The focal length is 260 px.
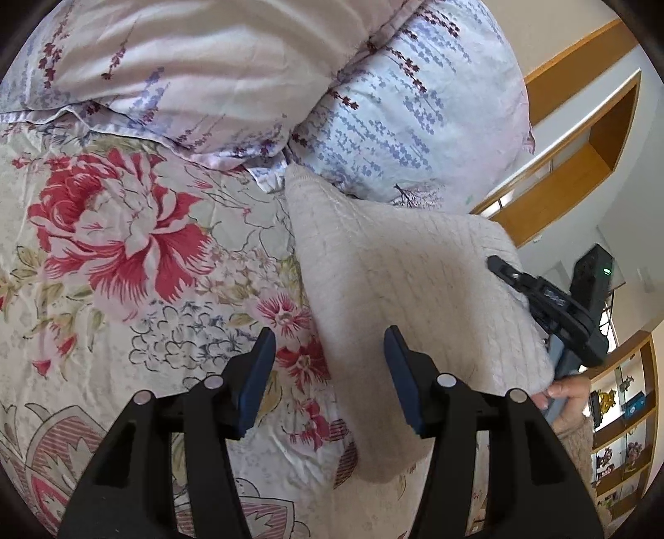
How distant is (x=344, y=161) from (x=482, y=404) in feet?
0.87

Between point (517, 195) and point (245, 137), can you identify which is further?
point (517, 195)

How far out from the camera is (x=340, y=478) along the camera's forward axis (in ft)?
0.37

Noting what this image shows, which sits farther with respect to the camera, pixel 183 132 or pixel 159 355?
pixel 183 132

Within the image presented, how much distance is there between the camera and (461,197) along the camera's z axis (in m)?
0.38

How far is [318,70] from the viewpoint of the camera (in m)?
0.18

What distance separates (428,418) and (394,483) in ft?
0.41

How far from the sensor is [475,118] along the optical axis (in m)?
0.27

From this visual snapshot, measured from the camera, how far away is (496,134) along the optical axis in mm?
301

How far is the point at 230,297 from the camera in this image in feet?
0.44

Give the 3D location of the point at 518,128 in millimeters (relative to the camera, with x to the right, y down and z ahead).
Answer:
(347, -261, 317)

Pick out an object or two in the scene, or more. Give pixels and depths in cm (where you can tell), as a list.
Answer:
- raised knit garment [398,299]
- flowered bedspread [124,290]: 9.1 cm

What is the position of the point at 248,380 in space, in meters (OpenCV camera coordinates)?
(-0.029, 0.038, 0.080)

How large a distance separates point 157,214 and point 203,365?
0.09 metres

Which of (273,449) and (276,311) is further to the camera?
(276,311)

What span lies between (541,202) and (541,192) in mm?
69

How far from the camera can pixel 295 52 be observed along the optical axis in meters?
0.14

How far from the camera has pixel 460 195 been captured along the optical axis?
1.244 feet
